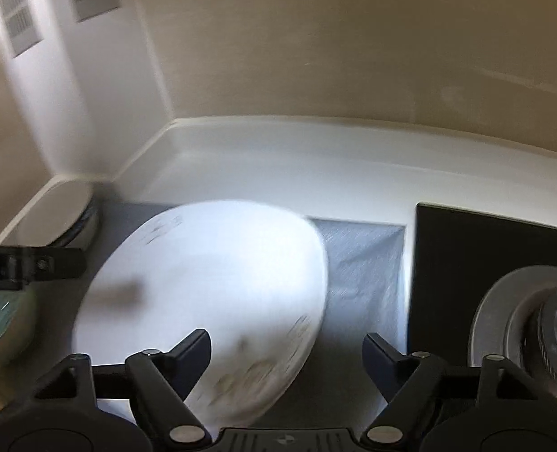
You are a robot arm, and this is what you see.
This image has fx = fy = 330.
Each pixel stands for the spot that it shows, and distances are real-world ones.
- How much distance lies between the spot at pixel (223, 65) and the spot at pixel (426, 71), point to point?
- 26.7 cm.
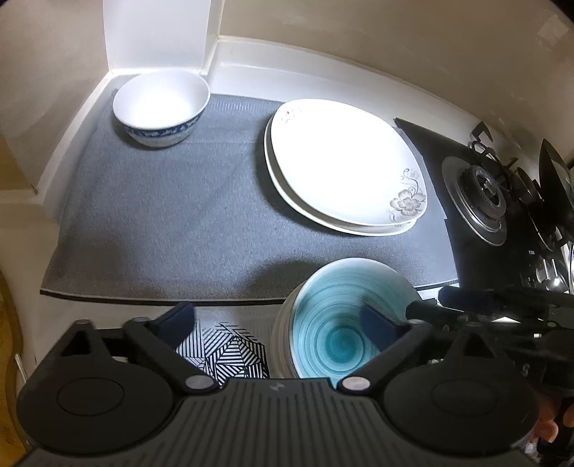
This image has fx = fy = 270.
- How much distance lies between the spot at pixel (129, 99) and the spot at pixel (400, 117), point to point?
- 50.4 cm.
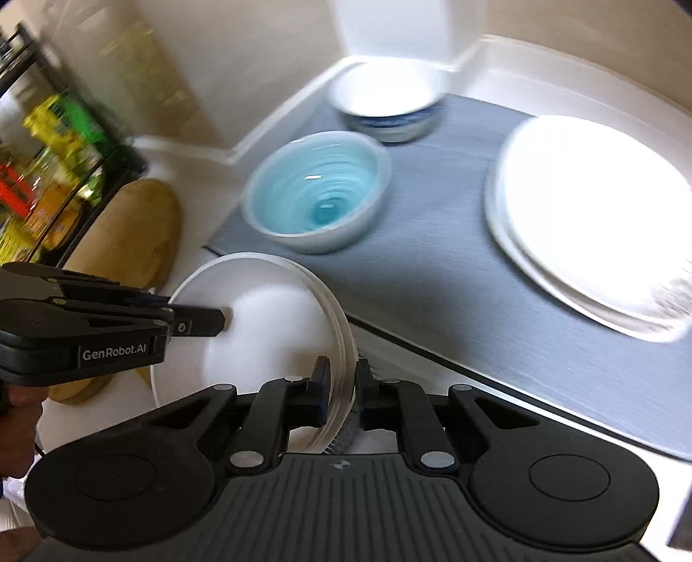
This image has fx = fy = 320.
- How much distance lies between the spot at pixel (192, 200) and the spot at pixel (141, 378), point to point?
- 22.7 cm.
